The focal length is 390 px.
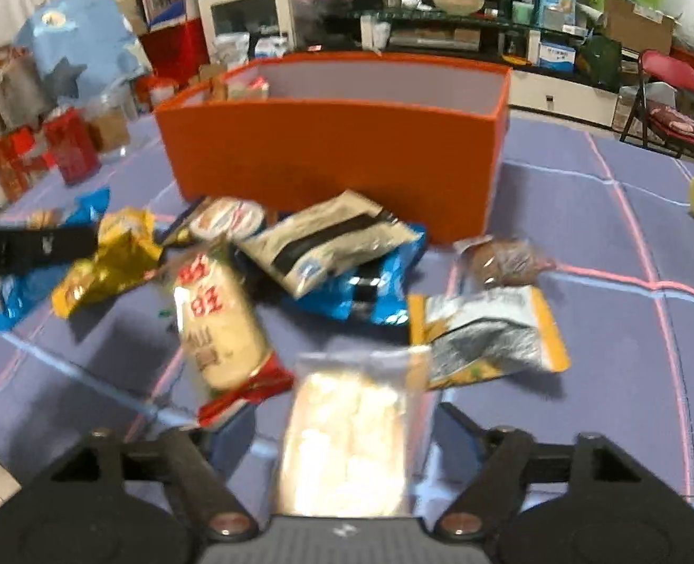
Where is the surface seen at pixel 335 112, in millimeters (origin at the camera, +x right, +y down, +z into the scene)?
(-7, -109, 236)

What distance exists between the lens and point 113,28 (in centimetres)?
114.3

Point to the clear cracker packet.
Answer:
[347, 438]

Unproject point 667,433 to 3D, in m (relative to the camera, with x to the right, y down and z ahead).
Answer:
(0.184, 0.082, 0.156)

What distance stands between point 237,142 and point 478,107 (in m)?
0.227

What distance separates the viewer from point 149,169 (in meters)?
0.446

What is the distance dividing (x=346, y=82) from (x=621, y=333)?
34.8 centimetres

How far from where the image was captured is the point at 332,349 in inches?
8.62

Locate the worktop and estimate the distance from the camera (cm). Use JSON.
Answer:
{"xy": [600, 279], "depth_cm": 24.3}

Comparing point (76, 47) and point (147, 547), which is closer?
point (147, 547)

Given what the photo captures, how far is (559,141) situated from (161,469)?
0.510 meters

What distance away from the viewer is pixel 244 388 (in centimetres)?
18.8

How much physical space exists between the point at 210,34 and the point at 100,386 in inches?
75.95

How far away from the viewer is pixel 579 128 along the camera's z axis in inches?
50.28

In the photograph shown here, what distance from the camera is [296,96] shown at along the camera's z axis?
414mm

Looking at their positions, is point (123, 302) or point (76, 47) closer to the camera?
point (123, 302)

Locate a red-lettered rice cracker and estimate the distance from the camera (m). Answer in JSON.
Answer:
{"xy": [220, 322], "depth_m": 0.197}

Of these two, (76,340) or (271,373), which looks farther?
(76,340)

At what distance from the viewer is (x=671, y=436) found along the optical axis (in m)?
0.154

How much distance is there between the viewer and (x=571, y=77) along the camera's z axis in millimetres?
1161

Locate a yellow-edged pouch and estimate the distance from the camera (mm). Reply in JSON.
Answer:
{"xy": [489, 332], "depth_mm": 186}
